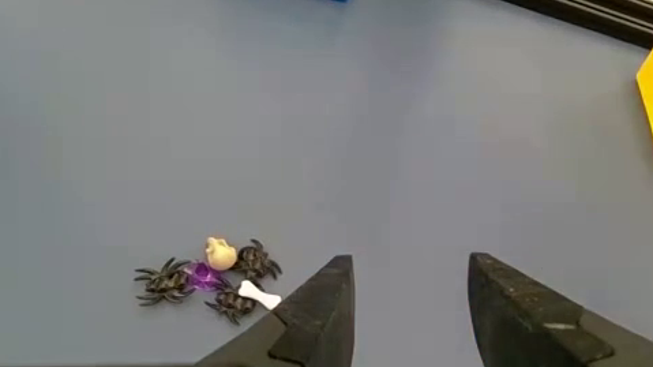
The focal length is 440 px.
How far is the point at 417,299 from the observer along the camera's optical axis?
0.902ft

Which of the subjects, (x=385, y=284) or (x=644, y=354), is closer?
(x=644, y=354)

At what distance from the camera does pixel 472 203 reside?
0.324m

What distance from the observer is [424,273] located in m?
0.286

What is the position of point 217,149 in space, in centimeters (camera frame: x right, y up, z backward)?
(-7.4, 2.3, -31.6)

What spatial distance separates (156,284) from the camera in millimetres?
254

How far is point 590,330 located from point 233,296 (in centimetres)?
21.9

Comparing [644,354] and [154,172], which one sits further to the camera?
[154,172]

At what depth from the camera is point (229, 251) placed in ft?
0.860

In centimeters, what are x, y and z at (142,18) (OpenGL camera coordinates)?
(-14.6, 13.2, -37.7)

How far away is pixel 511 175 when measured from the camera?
0.347 m

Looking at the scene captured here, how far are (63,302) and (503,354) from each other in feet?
0.790

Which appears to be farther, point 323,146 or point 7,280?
point 323,146

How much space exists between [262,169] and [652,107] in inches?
15.10

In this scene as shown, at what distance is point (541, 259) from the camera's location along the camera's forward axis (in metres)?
0.306

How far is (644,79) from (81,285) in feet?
1.712

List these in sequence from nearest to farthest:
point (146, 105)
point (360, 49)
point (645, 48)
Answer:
point (146, 105), point (360, 49), point (645, 48)

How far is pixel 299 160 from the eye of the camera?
32.2 cm

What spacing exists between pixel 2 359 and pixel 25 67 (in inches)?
7.95

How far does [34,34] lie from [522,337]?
0.394 meters

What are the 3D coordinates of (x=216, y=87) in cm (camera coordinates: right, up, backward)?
(-8.2, 7.1, -34.7)

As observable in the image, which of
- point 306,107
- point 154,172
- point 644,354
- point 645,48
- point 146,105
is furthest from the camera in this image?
point 645,48

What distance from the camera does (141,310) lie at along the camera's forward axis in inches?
9.76
